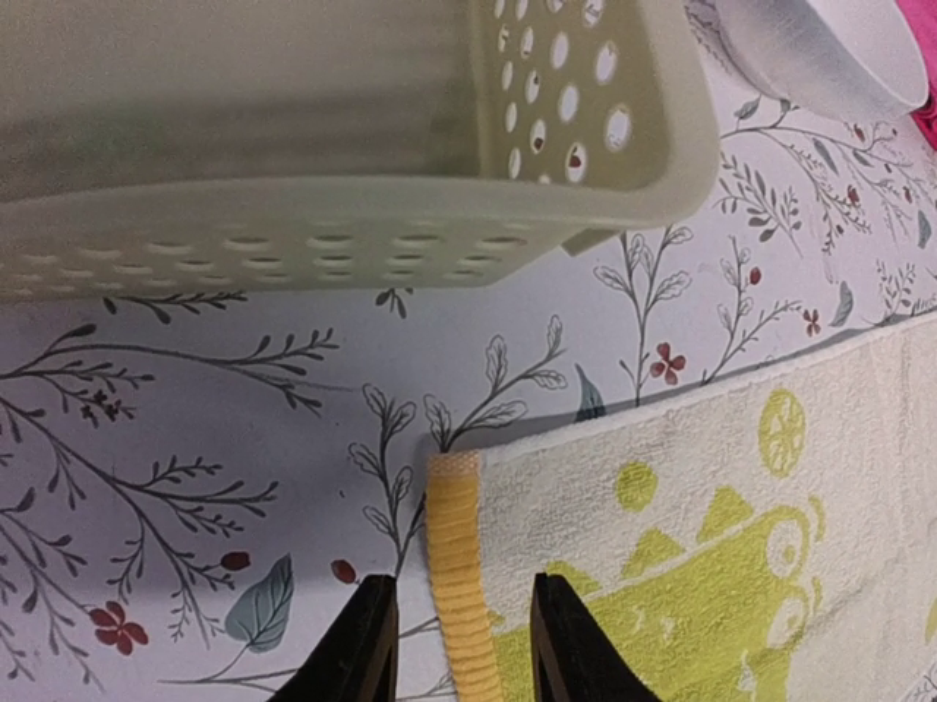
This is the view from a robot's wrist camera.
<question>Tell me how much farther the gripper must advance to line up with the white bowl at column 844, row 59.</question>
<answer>Estimated 3.5 in.</answer>
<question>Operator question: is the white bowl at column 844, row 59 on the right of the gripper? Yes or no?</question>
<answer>yes</answer>
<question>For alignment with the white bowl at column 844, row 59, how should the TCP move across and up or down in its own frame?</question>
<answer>Move the gripper 5.3 in to the right and 5.0 in up.</answer>
